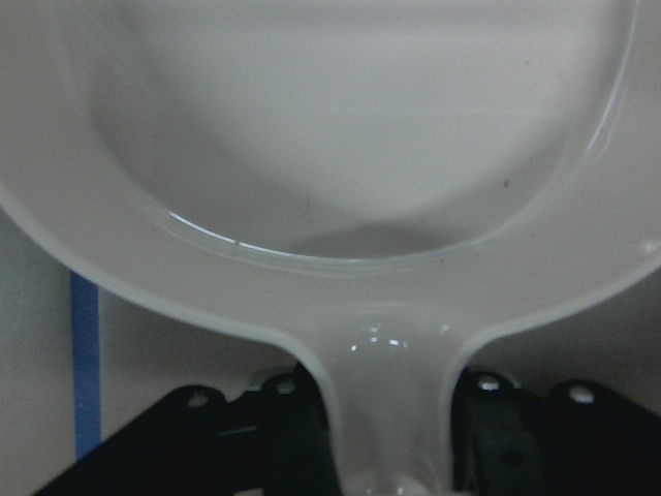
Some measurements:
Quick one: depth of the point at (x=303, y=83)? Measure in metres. About 0.151 m.
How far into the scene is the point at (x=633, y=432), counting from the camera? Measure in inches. About 3.6 in.
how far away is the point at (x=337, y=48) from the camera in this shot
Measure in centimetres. 15.0 cm.
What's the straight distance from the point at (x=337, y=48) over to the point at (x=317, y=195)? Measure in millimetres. It comes to 47 mm.
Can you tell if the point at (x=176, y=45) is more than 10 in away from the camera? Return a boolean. False
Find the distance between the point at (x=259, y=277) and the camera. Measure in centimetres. 14.6 cm.
